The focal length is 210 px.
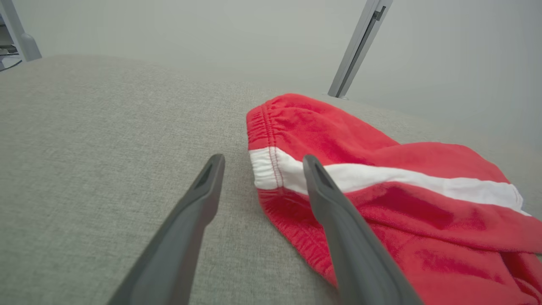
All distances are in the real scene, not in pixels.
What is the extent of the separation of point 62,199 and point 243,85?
250 mm

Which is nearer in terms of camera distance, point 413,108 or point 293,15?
point 293,15

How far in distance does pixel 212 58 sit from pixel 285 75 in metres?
0.221

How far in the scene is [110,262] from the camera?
118mm

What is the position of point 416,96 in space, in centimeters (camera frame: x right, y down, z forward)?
(47.3, -16.2, 66.8)

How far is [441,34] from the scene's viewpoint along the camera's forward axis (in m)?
0.550

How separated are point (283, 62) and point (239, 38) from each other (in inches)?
5.48

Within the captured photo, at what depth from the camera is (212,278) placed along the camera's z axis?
0.401 feet

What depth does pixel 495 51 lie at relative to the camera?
1.839 ft

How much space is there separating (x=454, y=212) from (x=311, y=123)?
0.114m

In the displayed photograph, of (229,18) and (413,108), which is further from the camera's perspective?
(413,108)

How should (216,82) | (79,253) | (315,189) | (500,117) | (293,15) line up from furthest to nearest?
1. (500,117)
2. (293,15)
3. (216,82)
4. (79,253)
5. (315,189)

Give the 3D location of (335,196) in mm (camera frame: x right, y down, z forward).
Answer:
(24, 19, 77)

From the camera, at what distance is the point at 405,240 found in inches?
5.20

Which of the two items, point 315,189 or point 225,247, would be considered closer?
point 315,189

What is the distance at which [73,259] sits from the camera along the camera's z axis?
0.114 m

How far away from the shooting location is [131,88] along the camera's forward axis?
0.839ft

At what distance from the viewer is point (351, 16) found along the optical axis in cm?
53.0

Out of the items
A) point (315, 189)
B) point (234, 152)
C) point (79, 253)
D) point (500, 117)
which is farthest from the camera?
point (500, 117)

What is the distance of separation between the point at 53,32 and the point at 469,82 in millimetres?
1282

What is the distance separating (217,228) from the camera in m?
0.143

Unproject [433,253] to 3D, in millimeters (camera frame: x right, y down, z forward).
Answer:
(100, 67, 125)

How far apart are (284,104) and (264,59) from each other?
1.660 ft
